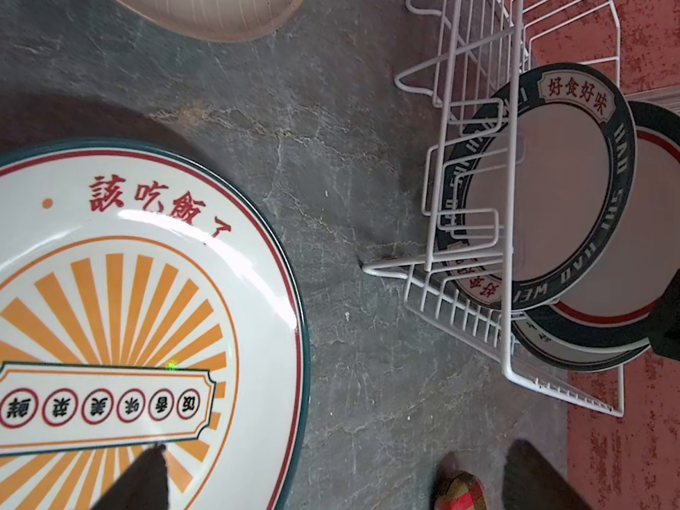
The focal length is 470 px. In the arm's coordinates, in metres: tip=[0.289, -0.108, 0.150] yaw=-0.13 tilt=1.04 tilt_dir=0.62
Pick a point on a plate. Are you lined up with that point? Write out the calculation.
Plate: at (66, 316)
Going straight down, the gripper lands at: (65, 383)
Offset right in the picture ≈ -0.002 m
Offset up in the picture ≈ 0.023 m
Picture right, in the arm's axes = (cos(yaw), sin(yaw)) = (cos(-0.13), sin(-0.13)) = (0.992, -0.130)
Picture up, in the arm's axes = (-sin(yaw), cos(yaw)) = (0.130, 0.992)
Move = offset right × picture right + offset up × picture up = -0.002 × (0.992, -0.130) + 0.023 × (0.130, 0.992) = (0.001, 0.023) m
Goal = tip + move = (0.289, -0.108) + (0.001, 0.023) = (0.290, -0.085) m
Length of the move = √(0.001² + 0.023²) = 0.023 m
Lined up (within 0.02 m)? 0.023 ≥ 0.02, so no
